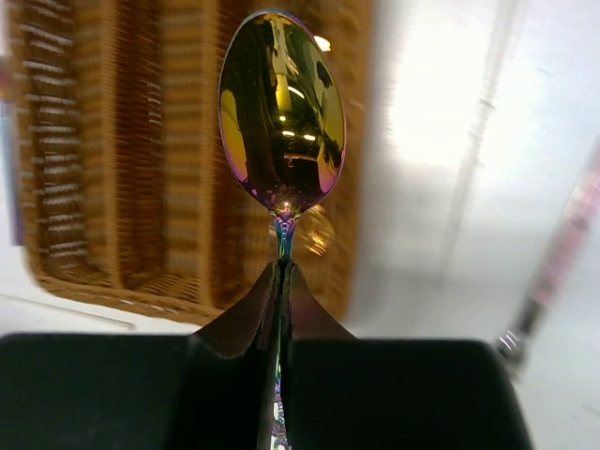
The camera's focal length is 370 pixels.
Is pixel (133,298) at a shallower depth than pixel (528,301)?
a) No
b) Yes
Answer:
a
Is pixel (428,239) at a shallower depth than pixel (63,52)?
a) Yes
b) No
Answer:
a
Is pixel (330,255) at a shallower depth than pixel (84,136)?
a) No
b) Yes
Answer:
b
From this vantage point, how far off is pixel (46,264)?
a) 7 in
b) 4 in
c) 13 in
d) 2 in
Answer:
c
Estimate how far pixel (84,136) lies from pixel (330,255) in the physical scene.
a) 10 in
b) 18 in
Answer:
a
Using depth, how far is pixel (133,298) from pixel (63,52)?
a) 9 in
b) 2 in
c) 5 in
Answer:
a
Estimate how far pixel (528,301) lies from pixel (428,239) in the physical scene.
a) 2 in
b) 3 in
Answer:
b
